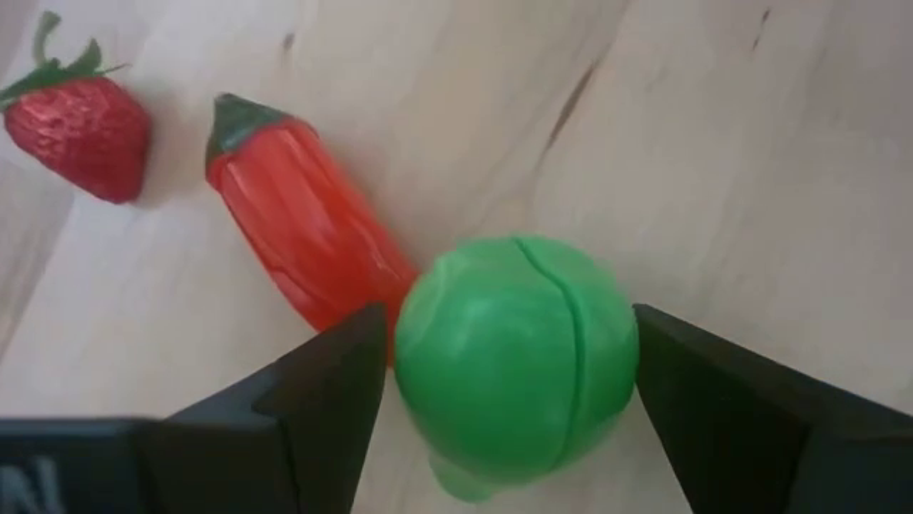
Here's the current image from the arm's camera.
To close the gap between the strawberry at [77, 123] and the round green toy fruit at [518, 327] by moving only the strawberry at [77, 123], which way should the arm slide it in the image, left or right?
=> Right.
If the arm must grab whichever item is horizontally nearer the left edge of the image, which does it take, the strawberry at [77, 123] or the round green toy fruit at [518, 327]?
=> The strawberry.
